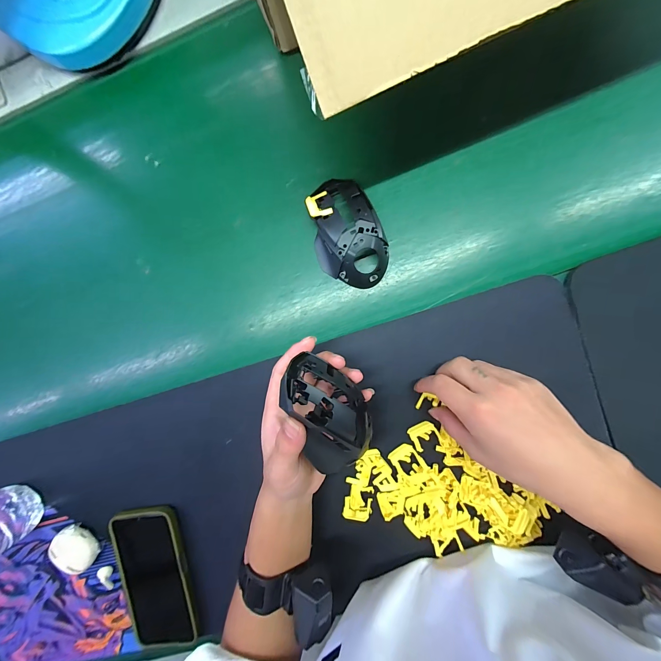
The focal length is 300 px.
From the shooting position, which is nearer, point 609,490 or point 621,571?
point 609,490

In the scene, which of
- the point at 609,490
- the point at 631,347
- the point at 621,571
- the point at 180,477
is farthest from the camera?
the point at 180,477

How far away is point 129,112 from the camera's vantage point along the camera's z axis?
0.377 meters

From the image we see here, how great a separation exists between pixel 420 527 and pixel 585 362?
242 millimetres

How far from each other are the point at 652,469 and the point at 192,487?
0.505 metres

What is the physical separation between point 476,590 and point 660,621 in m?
0.149

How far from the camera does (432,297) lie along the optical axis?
1.052 feet

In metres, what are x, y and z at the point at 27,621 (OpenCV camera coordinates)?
(-0.389, 0.374, 0.381)

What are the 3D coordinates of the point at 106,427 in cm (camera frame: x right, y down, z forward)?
(-26.7, 11.5, 35.3)

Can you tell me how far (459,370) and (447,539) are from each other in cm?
18.8

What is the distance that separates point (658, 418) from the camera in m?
0.305

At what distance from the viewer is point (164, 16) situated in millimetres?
343

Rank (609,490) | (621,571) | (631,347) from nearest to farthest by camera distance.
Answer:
(609,490)
(621,571)
(631,347)

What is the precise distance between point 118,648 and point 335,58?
653 mm

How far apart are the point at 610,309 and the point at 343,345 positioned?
0.268 meters

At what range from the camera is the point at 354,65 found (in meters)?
0.186

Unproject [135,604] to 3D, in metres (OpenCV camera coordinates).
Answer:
(-0.234, 0.328, 0.355)

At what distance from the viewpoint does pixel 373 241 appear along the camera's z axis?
29.6 centimetres

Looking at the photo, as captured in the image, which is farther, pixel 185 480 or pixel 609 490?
pixel 185 480

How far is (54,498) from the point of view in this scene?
0.368m

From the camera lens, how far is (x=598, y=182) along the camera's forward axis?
0.984ft

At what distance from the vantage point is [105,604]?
0.367 m
